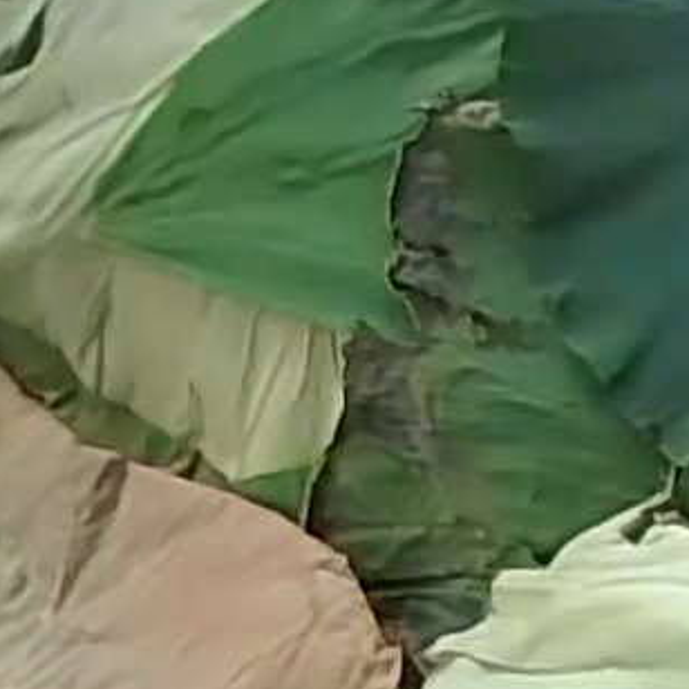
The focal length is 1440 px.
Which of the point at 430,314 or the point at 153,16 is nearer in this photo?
the point at 430,314

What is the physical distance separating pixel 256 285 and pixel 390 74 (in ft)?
0.438

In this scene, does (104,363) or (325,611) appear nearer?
(325,611)

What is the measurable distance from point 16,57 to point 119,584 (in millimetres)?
360

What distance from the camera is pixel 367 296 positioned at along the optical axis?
729 mm

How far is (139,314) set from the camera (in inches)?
31.26

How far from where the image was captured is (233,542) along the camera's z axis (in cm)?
73.0

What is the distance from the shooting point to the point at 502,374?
704 mm

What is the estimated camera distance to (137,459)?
816 millimetres

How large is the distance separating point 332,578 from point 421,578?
0.050 meters

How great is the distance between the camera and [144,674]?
72.8cm

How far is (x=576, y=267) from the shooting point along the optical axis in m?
0.720

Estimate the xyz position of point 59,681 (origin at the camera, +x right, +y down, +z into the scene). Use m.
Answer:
(-0.141, 0.167, 0.741)

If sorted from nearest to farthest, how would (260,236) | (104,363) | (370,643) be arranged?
(370,643), (260,236), (104,363)

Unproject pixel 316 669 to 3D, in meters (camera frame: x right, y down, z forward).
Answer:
(-0.012, 0.145, 0.659)

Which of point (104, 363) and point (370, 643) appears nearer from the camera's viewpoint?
point (370, 643)

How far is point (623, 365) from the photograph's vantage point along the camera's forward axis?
69.4 cm

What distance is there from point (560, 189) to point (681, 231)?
0.216 feet

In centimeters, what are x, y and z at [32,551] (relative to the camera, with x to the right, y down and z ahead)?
(-16.5, 10.9, 78.9)

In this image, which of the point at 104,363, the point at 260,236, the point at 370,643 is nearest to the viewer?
the point at 370,643

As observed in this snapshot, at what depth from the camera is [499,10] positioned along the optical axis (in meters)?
0.748

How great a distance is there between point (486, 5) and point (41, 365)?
1.083 feet

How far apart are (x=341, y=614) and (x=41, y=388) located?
0.893 ft
